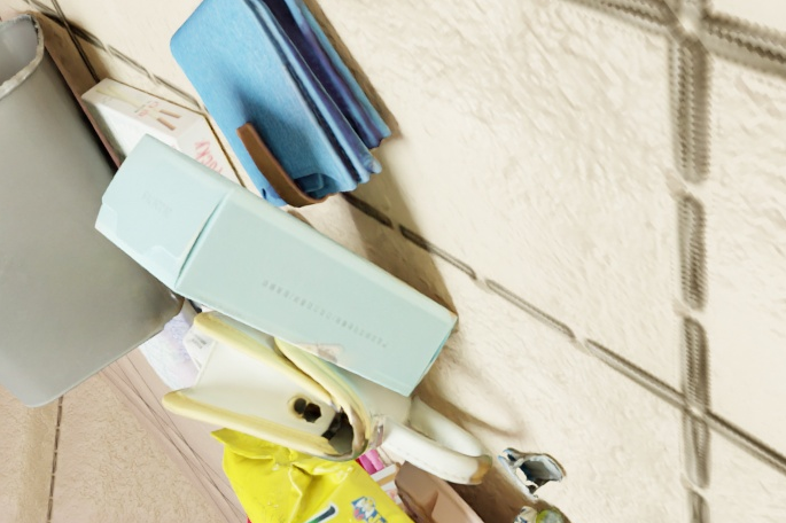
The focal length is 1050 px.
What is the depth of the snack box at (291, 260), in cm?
50.1
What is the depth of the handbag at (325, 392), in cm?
60.7
